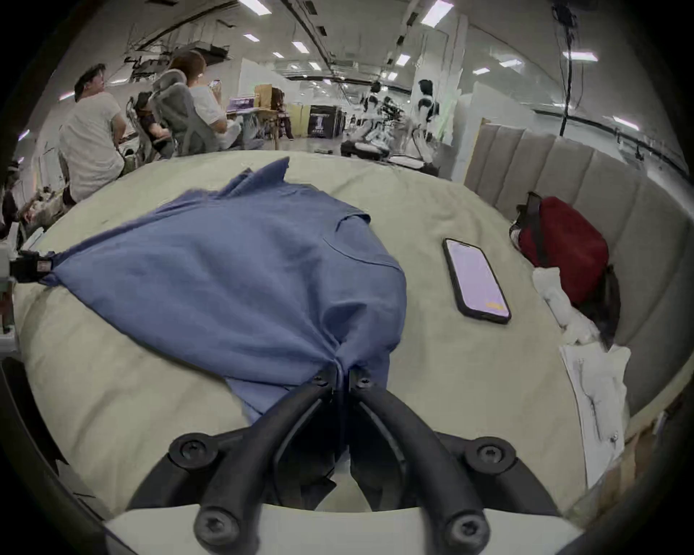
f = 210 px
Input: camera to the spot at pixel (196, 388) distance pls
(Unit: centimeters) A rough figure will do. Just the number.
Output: 11
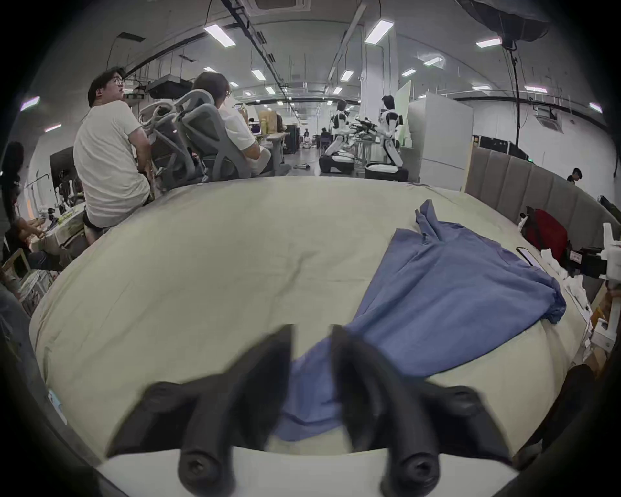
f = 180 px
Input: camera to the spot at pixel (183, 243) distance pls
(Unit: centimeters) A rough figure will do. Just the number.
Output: 37
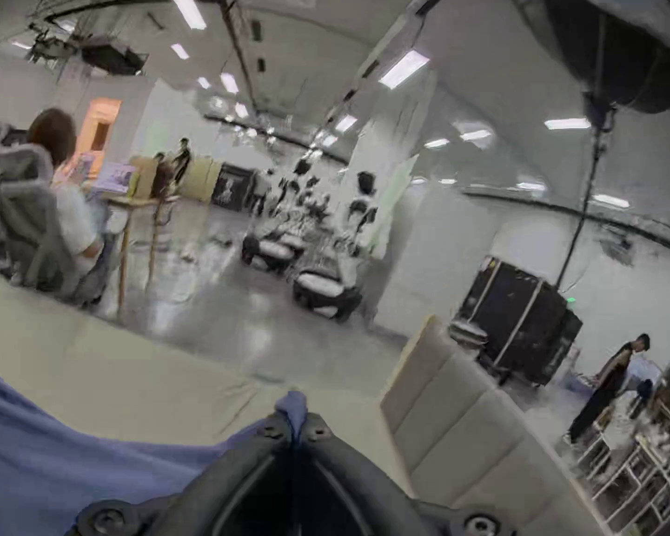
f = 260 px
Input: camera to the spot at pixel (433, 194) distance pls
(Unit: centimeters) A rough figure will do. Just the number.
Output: 265
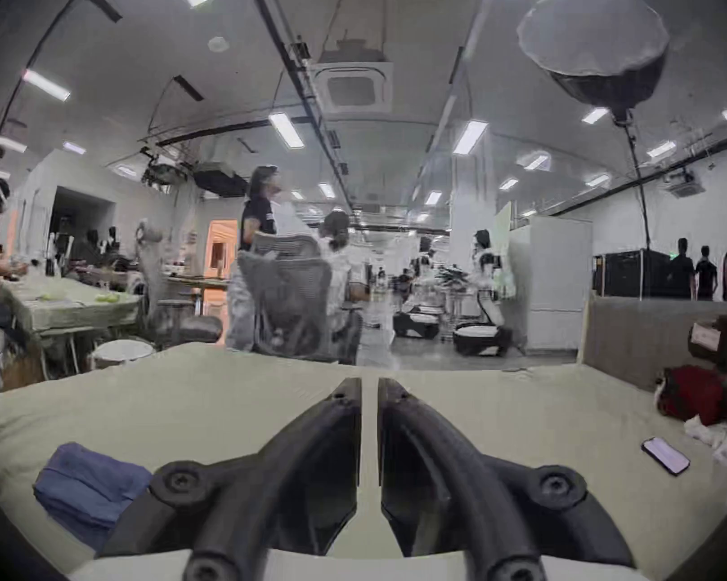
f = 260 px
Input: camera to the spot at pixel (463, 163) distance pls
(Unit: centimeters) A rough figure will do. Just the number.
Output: 557
